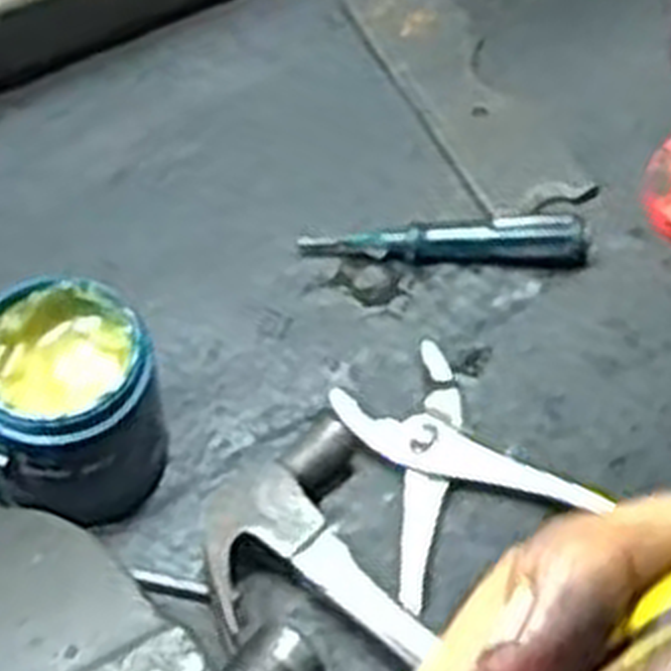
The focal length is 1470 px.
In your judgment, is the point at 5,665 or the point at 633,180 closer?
the point at 5,665

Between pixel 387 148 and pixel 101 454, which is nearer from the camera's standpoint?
pixel 101 454

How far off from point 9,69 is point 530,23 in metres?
0.342

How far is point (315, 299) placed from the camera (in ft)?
2.817

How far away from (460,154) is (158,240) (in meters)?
0.195

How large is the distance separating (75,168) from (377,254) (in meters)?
0.200

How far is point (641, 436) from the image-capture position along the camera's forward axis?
808 mm

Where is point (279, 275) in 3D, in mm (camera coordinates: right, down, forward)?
(-34, -36, 870)

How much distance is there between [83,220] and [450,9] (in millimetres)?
284

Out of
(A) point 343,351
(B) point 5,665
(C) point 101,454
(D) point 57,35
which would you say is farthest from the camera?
(D) point 57,35

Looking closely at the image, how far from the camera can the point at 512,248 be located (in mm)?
857

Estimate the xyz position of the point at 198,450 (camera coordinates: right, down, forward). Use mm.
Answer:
(-76, 63, 807)

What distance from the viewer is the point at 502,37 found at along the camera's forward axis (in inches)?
37.97

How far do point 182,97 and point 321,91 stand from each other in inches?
3.51

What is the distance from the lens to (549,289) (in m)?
0.863

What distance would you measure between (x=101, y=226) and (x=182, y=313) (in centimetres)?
8.6

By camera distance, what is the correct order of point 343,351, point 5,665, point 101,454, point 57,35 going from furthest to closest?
point 57,35
point 343,351
point 101,454
point 5,665

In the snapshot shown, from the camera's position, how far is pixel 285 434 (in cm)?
81.2

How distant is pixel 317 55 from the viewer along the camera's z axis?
957 mm

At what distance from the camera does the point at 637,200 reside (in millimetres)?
900

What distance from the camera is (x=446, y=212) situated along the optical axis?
35.24 inches

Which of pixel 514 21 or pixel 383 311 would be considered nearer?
pixel 383 311

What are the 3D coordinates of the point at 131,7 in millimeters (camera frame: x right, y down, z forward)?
(-134, -216, 965)
